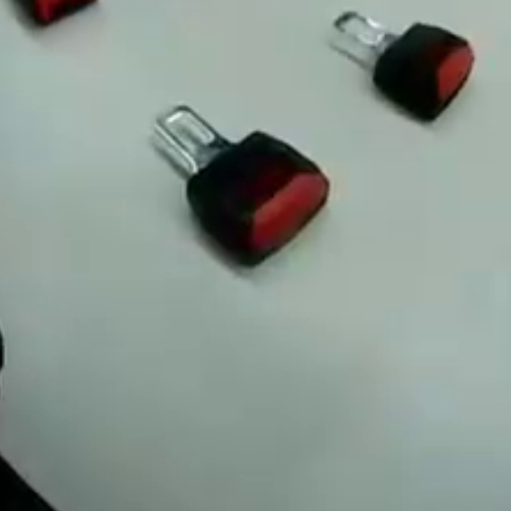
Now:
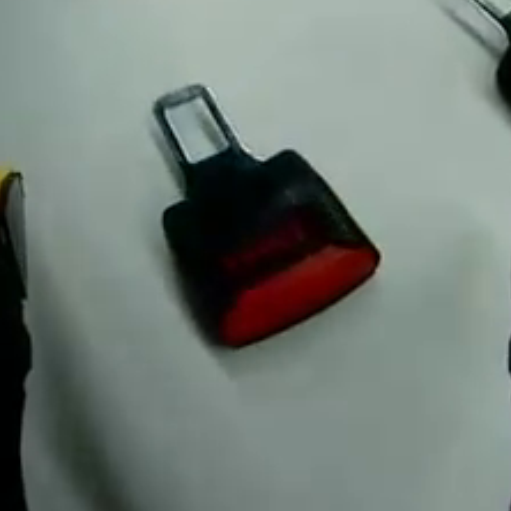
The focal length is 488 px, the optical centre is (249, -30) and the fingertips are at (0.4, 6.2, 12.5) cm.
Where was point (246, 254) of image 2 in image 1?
[243, 194]
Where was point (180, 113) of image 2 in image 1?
[175, 122]
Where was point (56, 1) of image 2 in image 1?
[42, 66]
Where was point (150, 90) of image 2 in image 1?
[143, 115]
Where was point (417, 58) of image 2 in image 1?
[317, 76]
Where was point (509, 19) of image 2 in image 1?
[376, 45]
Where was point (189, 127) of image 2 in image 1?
[177, 133]
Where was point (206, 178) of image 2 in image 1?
[208, 156]
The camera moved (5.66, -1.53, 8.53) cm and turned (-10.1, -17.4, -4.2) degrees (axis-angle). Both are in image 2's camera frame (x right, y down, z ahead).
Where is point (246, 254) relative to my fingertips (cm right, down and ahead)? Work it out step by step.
Match in image 1: (243, 194)
Lens distortion: too large to triangulate
Depth by eye ≈ 11.6 cm
Right of the camera ≈ -0.1 cm
Down from the camera ≈ 7.7 cm
Offset = (right, down, depth) - fingertips = (-0.1, 7.7, 11.6) - (0.4, 6.2, 12.5) = (-0.5, 1.5, -0.9) cm
If I closed now, would that point be between the fingertips? maybe
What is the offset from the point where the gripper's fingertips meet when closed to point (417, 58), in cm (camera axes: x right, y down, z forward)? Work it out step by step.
Match in image 1: (317, 76)
Lens distortion: too large to triangulate
Depth by eye ≈ 19.2 cm
Right of the camera ≈ 7.0 cm
Down from the camera ≈ 3.7 cm
Offset = (right, down, depth) - fingertips = (7.0, 3.7, 19.2) - (0.4, 6.2, 12.5) = (6.6, -2.5, 6.7) cm
If I closed now, would that point be between the fingertips? no
